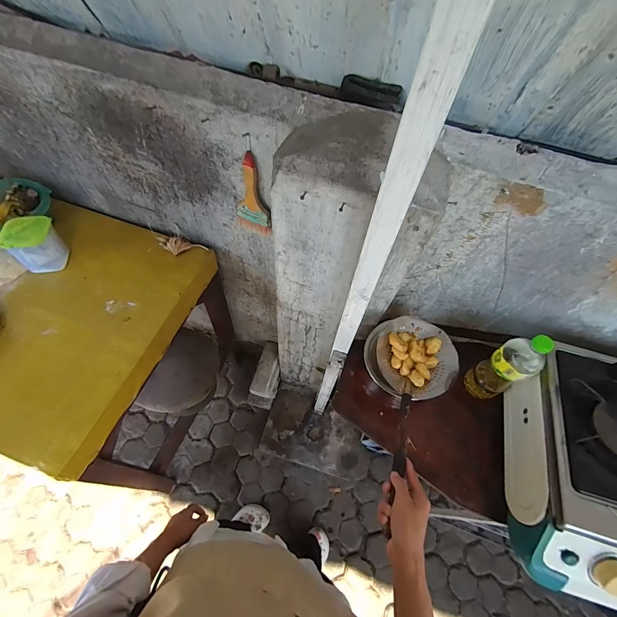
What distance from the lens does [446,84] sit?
26.9cm

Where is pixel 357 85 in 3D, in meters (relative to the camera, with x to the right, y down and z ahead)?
(0.082, -0.371, 0.535)

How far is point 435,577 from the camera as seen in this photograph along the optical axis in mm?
1128

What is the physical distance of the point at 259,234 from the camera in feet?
2.62

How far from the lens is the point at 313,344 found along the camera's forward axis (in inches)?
38.35

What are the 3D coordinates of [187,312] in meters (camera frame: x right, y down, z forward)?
(-0.320, 0.011, 0.836)

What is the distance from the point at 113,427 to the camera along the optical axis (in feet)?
2.25

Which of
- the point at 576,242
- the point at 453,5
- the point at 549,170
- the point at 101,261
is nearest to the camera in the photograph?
the point at 453,5

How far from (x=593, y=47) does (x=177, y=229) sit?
34.73 inches

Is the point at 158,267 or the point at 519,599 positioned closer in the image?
the point at 158,267

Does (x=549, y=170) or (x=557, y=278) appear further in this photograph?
(x=557, y=278)

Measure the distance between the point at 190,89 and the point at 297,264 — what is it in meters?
0.36

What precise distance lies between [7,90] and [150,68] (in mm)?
396

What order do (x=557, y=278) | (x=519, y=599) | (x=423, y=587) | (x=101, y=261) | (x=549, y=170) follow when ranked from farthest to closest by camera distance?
1. (x=519, y=599)
2. (x=101, y=261)
3. (x=557, y=278)
4. (x=549, y=170)
5. (x=423, y=587)

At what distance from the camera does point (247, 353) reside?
142.9 cm

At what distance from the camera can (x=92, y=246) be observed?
842mm

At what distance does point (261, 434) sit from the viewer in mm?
1316

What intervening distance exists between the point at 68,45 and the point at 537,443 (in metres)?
1.12

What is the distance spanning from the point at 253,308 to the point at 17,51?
0.80 meters

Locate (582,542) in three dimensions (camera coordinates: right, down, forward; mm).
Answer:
(443, 380, 510)

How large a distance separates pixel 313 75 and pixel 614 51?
415 mm

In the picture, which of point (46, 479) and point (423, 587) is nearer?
point (423, 587)

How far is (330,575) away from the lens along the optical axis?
3.647ft
